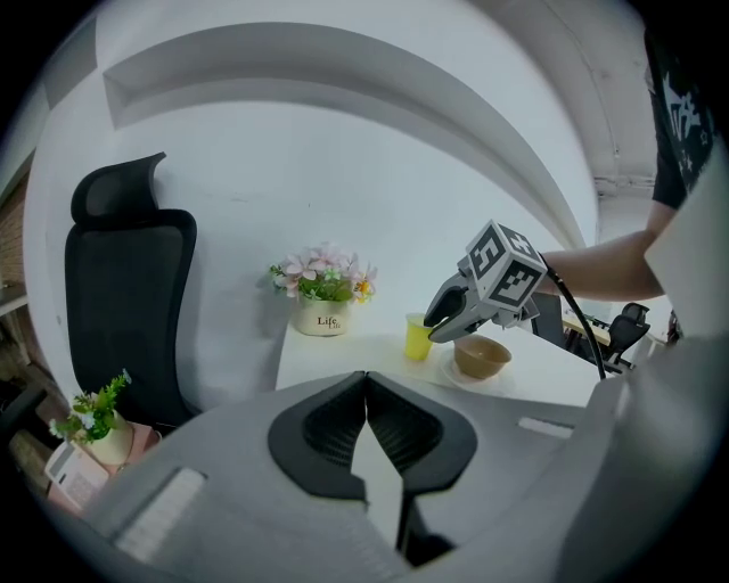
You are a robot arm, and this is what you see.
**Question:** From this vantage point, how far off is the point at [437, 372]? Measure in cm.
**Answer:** I'd say 27.9 cm.

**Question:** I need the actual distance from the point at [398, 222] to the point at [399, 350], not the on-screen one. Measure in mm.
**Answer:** Best guess: 348 mm.

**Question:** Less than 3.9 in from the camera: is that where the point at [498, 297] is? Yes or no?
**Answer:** No.

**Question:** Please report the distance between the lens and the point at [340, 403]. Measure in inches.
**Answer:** I'd say 3.0 in.

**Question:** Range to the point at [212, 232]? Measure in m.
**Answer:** Maybe 0.328 m.

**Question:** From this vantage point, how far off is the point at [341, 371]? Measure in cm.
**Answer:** The point at [341, 371] sits about 26.3 cm away.

